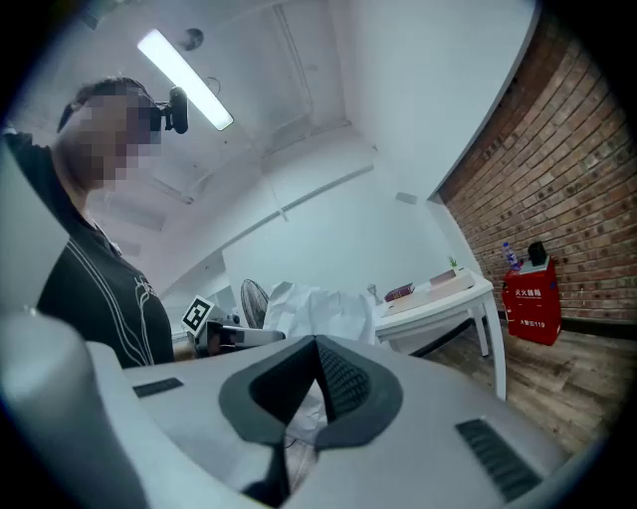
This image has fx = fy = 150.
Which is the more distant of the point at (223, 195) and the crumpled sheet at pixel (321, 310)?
The point at (223, 195).
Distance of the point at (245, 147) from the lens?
About 1.77 metres.
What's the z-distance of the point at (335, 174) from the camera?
About 1.61 metres.
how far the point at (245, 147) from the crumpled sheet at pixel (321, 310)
About 2.49 metres.
